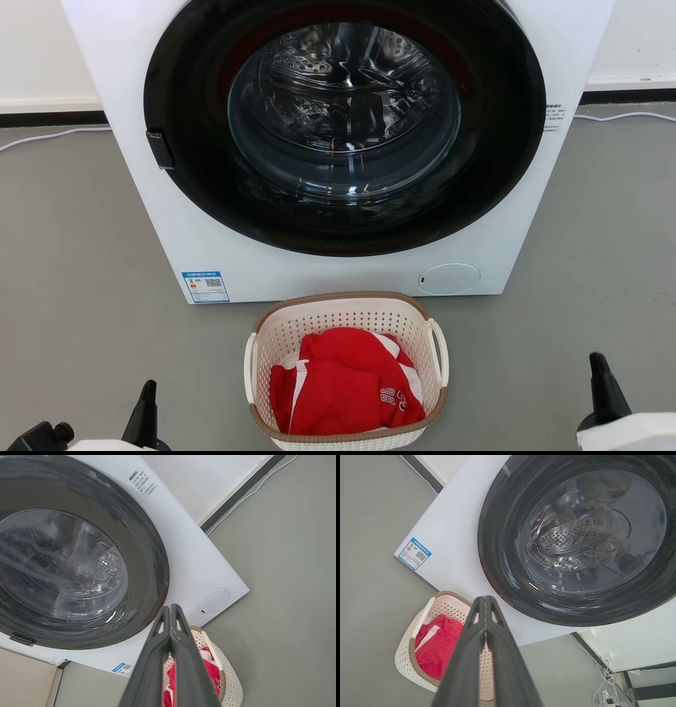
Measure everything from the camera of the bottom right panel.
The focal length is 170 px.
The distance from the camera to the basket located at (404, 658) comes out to 336 millimetres.
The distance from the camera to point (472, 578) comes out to 513 millimetres.
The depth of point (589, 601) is 486 millimetres.
